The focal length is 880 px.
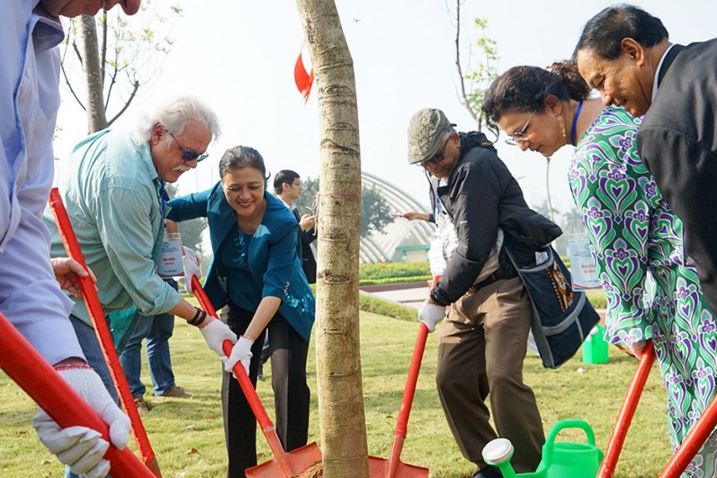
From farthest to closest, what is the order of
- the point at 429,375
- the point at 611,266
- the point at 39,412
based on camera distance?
the point at 429,375 → the point at 611,266 → the point at 39,412

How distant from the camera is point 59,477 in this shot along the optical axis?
5.50 meters

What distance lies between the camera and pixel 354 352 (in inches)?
117

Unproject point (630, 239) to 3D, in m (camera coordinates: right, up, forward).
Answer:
(1.07, 0.00, 3.49)

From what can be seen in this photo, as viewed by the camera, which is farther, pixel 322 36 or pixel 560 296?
pixel 560 296

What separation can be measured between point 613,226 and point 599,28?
33.5 inches

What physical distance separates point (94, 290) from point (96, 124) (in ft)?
14.5

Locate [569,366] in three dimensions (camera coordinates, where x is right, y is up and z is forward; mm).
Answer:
(2320, -1400, 9760)

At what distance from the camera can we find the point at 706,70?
7.55ft

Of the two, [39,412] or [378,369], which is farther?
[378,369]

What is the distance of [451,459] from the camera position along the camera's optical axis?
224 inches

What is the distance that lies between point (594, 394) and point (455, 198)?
3866 mm

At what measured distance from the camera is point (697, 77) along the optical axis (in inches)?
90.6

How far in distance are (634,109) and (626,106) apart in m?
0.03

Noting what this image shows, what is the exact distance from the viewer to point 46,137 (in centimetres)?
189

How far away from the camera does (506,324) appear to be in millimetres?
4782

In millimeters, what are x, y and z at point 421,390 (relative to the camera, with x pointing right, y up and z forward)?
(619, -1485, 8732)

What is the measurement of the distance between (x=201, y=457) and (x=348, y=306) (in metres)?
3.35

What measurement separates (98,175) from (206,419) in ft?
12.2

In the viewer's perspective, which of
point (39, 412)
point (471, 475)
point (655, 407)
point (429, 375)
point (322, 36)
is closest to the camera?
point (39, 412)

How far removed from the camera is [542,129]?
4.29 m

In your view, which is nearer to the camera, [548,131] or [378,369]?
[548,131]

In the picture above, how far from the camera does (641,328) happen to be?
3.53 m
